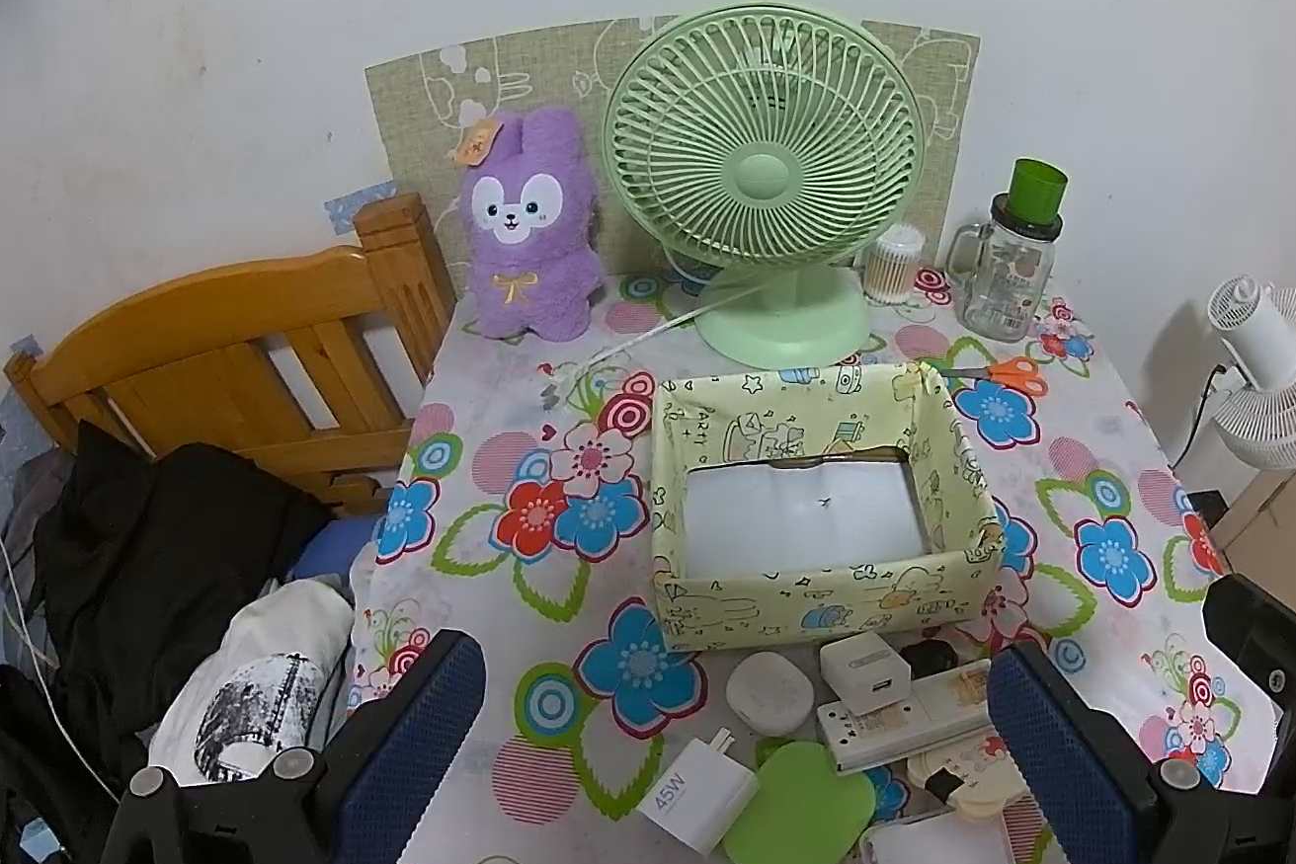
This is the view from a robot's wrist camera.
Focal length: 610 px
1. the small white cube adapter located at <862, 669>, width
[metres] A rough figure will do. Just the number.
0.05
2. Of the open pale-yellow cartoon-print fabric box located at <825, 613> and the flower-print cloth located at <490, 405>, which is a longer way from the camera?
flower-print cloth
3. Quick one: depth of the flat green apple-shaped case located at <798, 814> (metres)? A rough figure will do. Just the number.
0.31
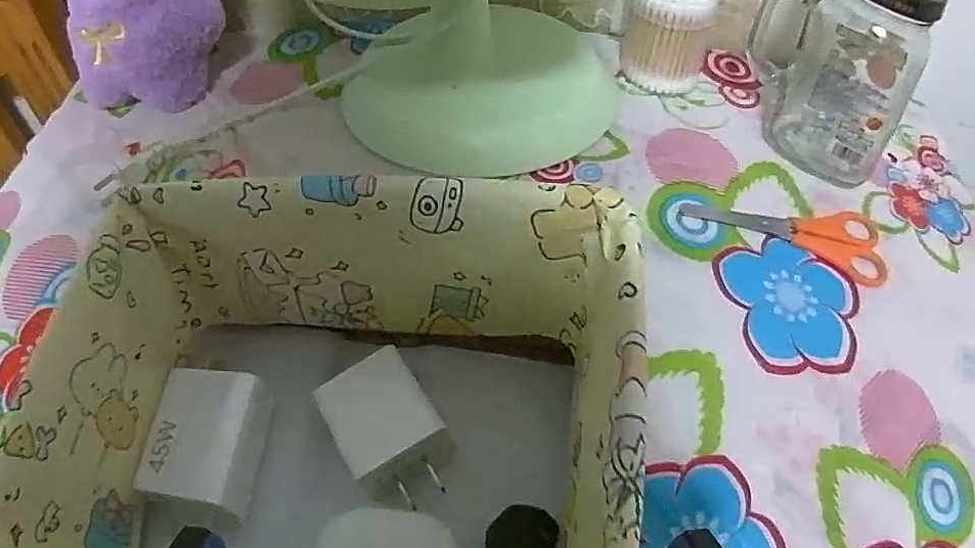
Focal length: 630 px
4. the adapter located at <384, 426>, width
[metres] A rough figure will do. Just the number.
0.04
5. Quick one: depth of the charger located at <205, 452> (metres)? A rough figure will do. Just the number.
0.23
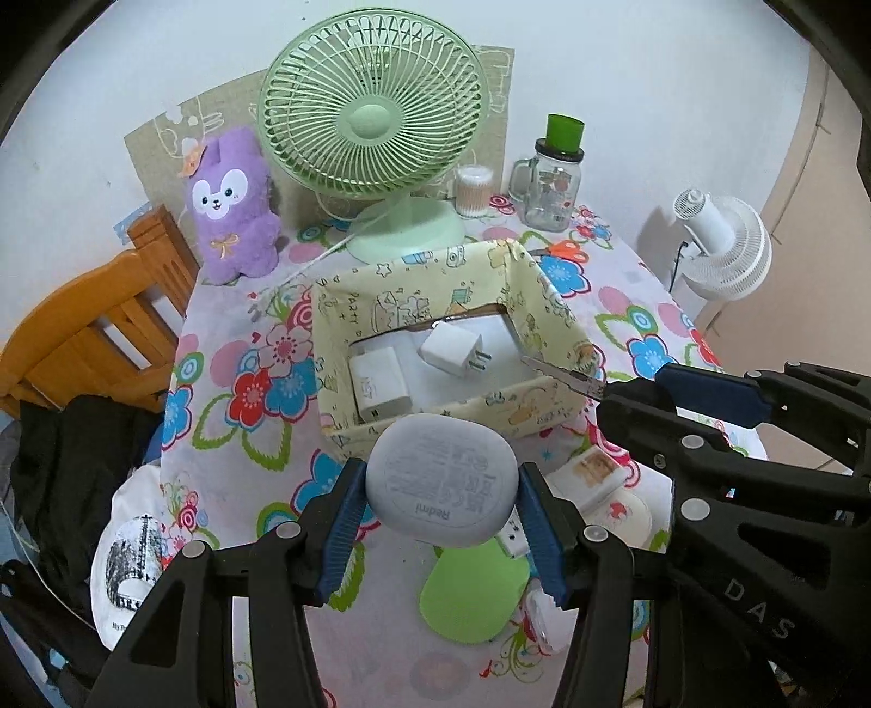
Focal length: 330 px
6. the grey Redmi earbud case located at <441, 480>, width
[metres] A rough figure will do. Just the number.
0.05
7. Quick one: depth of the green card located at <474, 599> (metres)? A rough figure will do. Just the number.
0.22
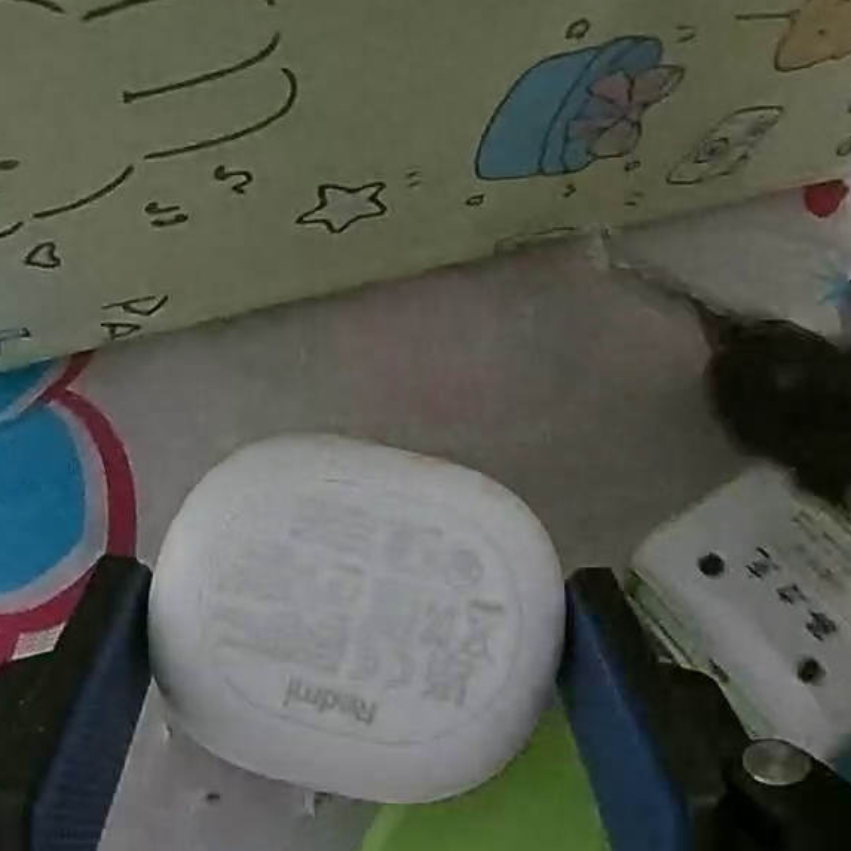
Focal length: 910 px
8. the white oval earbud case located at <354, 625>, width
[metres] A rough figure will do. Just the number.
0.05
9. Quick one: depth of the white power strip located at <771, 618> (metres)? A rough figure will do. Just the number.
0.11
